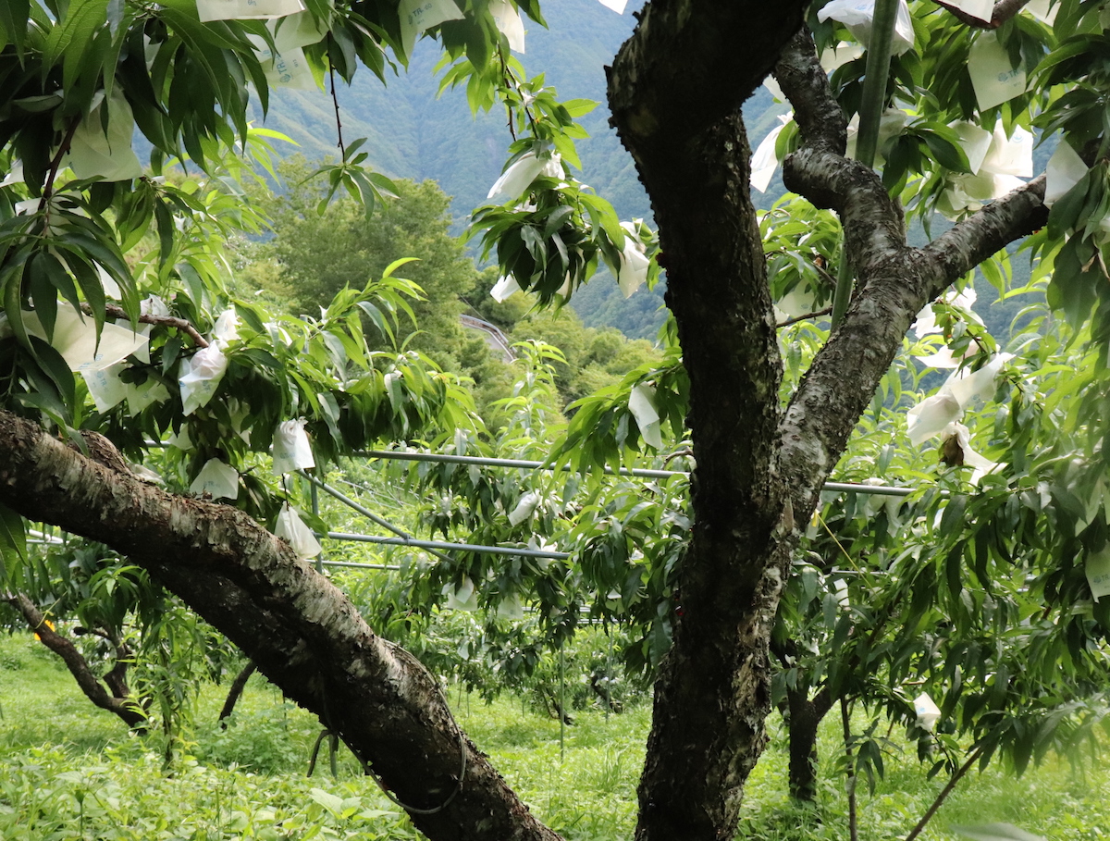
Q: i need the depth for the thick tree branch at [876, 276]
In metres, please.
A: 2.55 m
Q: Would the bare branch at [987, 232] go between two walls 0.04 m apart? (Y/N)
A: N
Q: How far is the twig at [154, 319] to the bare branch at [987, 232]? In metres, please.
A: 1.86 m
